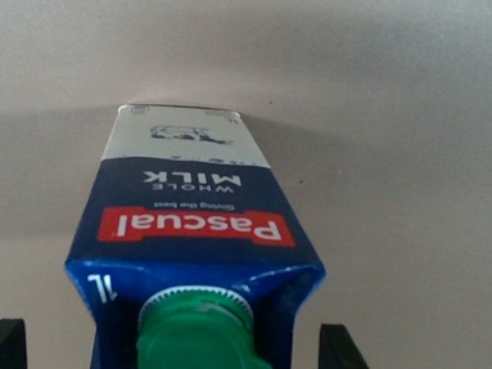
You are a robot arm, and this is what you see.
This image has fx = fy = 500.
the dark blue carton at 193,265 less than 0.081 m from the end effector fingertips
yes

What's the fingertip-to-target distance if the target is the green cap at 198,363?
4.1 cm

